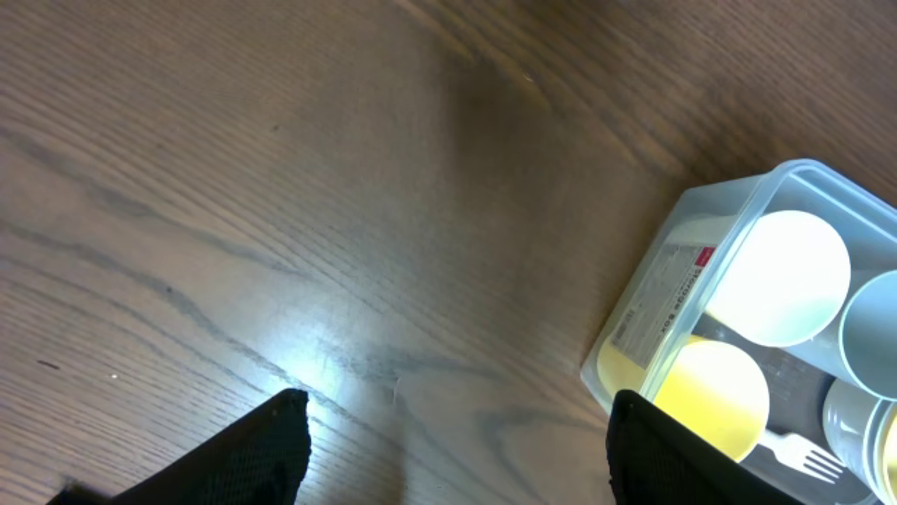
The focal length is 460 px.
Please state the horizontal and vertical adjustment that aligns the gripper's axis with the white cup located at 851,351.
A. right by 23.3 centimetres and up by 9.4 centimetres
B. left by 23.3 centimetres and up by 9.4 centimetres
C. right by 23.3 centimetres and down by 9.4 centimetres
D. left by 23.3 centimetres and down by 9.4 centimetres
C
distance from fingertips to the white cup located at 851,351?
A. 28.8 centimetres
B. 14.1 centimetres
A
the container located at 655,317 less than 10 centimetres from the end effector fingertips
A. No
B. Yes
A
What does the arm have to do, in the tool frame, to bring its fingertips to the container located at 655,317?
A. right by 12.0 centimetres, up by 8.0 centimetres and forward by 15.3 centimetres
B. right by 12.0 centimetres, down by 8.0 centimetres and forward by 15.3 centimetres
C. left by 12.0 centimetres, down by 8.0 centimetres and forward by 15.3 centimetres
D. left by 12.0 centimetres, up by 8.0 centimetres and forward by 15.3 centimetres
B
